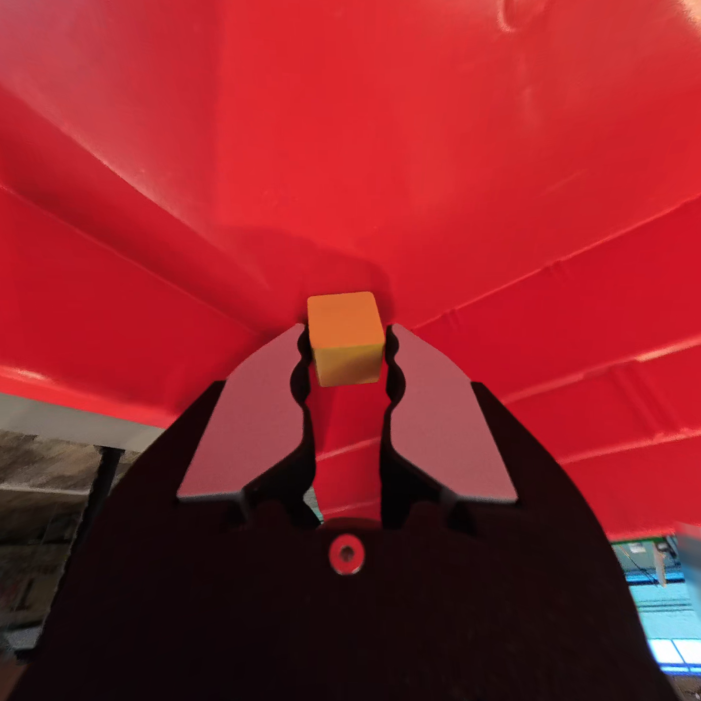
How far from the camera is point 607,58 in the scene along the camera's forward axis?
0.249 ft

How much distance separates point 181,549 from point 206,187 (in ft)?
0.313

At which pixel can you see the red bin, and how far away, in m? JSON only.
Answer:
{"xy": [379, 152], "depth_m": 0.088}

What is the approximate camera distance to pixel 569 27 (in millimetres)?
70

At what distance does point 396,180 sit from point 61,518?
4137 mm

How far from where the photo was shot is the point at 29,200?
0.087 m

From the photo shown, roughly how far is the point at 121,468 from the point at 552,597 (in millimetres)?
2373

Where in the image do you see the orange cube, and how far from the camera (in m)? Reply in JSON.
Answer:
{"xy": [344, 337], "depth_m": 0.120}

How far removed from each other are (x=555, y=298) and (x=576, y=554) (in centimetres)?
10.5

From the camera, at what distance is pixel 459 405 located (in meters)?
0.084

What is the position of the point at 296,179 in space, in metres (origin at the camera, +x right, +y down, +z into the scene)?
(-0.017, -0.054, 0.092)

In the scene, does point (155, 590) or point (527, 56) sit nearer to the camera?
point (155, 590)

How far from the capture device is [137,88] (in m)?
0.071

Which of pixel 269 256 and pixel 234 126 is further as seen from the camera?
pixel 269 256

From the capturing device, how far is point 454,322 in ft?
0.486

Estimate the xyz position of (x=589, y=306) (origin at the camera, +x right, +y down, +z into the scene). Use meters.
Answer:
(0.096, -0.018, 0.118)

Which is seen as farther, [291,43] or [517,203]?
[517,203]

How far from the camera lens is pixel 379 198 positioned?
0.100m

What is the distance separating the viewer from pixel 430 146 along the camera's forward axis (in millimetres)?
88
